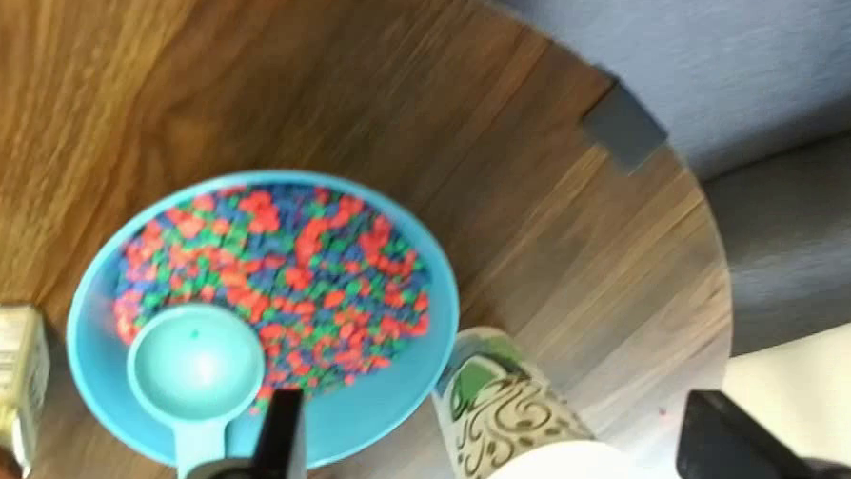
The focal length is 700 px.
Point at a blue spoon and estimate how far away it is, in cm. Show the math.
Position in the image: (197, 365)
Opposite edges: (149, 414), (265, 355)
Span in the image = sqrt((265 - 149)**2 + (414 - 355)**2) = 130 px
True span ~ 6.1 cm
Depth = focal length * true span / span in the image = 700 * 6.1 / 130 = 32.8 cm
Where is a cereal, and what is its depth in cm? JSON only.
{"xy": [316, 271], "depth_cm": 31.4}
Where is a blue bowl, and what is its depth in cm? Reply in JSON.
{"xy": [354, 424], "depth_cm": 37.6}
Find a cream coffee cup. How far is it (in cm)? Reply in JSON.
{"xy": [506, 424], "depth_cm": 35.7}
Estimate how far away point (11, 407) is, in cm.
29.4
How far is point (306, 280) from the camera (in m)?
0.317
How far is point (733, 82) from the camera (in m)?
1.125
